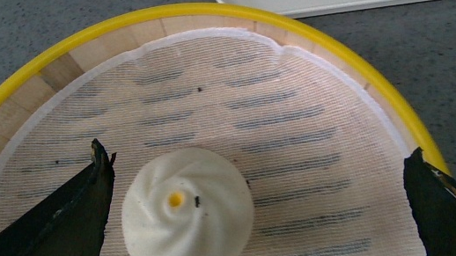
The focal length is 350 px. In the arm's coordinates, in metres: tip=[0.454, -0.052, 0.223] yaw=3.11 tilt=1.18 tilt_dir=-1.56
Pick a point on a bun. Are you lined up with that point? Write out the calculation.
Bun: at (187, 217)
Where the gripper would land if lowered vertically: (256, 230)
Error right in the picture ≈ -0.025 m
Error up in the picture ≈ -0.001 m
Picture right, in the arm's axes = (cos(yaw), sin(yaw)) = (cos(3.11), sin(3.11)) = (-1.000, 0.032)
Picture up, in the arm's axes = (-sin(yaw), cos(yaw)) = (-0.032, -1.000)
Move = error right × picture right + error up × picture up = -0.025 × (-1.000, 0.032) + (-0.001) × (-0.032, -1.000) = (0.025, 0.000) m
Target = tip + move = (0.454, -0.052) + (0.025, 0.000) = (0.479, -0.052) m
Distance to move = √(0.025² + 0.000²) = 0.025 m
Lined up (within 0.02 m)? 0.025 ≥ 0.02, so no
